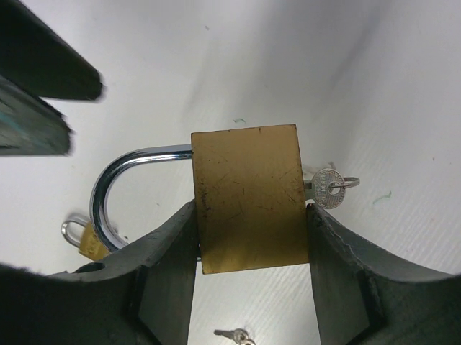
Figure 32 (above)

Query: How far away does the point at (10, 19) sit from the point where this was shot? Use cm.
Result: approx. 12.8 cm
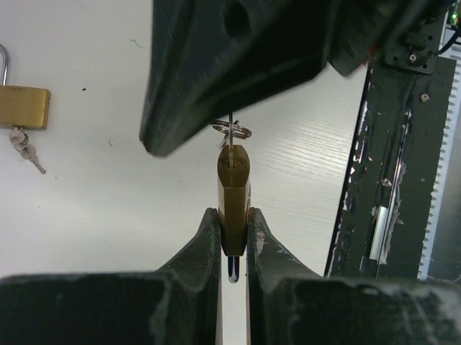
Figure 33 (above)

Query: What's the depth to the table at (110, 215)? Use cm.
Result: approx. 40.0 cm
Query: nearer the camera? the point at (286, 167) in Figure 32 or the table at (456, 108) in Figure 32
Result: the point at (286, 167) in Figure 32
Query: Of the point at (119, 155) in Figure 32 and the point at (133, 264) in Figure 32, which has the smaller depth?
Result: the point at (133, 264) in Figure 32
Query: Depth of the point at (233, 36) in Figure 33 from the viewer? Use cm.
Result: approx. 7.6 cm
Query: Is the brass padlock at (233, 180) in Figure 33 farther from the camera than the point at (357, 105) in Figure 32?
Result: no
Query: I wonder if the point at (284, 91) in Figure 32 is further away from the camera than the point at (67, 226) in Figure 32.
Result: no
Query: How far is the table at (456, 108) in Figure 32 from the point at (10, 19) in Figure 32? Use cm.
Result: approx. 27.1 cm
